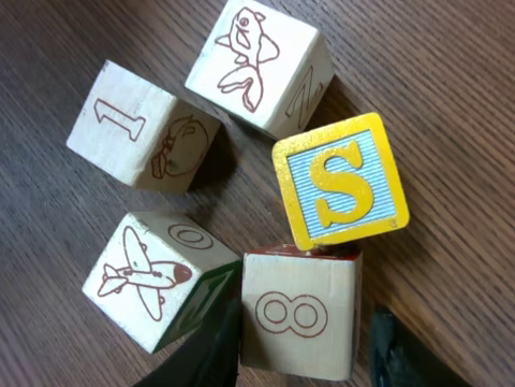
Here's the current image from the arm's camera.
1 centimetre forward along the gripper axis — would that still leave it short of the fish cube at pixel <255, 62>?
(1) No
(2) Yes
2
2 centimetres forward along the gripper axis — would that still leave it short of the plane cube at pixel <152, 278>?
(1) No
(2) Yes
1
Which horizontal and vertical shift centers the end effector on the plane cube at pixel <152, 278>?
(1) right 4 centimetres, then up 1 centimetre
(2) left 4 centimetres, then up 1 centimetre
2
Operator check: the fish cube at pixel <255, 62> left or right of TCP?
(1) right
(2) left
2
vertical offset of the fish cube at pixel <255, 62> from the tool axis in the gripper's frame?
(1) up 6 centimetres
(2) down 6 centimetres
1
